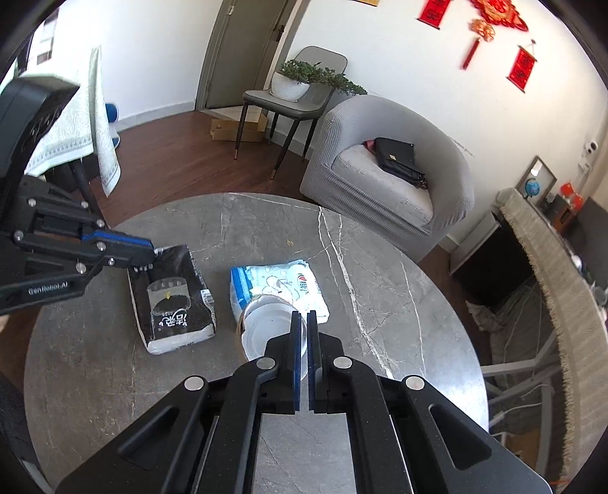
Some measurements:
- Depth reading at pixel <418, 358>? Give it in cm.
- 20.1 centimetres
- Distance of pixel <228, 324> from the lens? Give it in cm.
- 16.9 centimetres
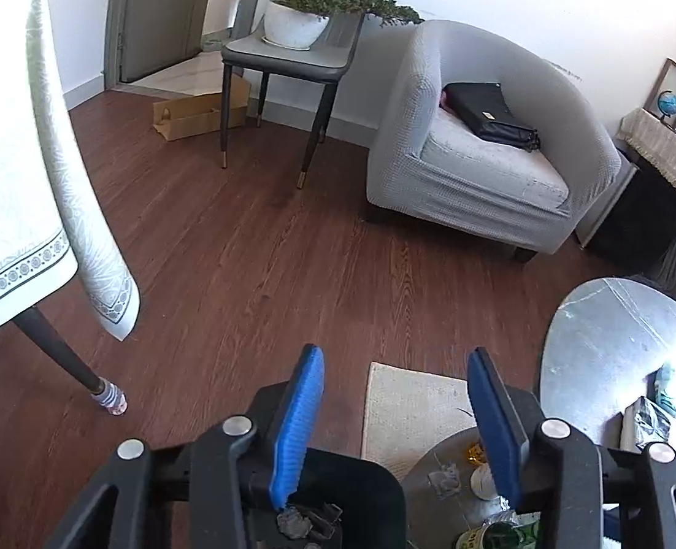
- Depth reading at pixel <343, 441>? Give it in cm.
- 69.3 centimetres
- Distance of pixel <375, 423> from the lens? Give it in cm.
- 73.1 centimetres
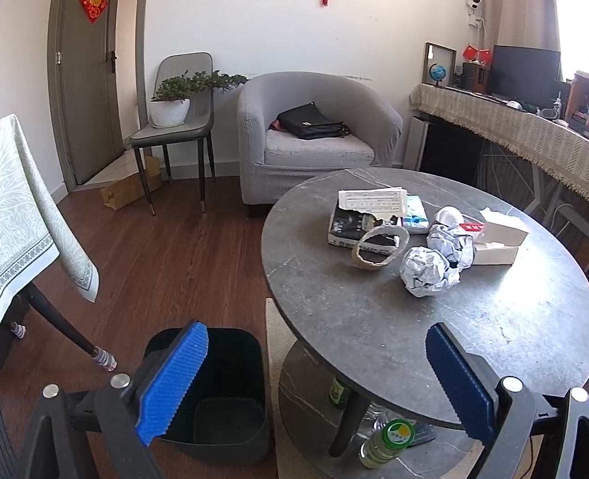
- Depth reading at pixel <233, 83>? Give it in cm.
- 129.1 centimetres
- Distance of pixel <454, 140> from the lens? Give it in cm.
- 143.9 centimetres
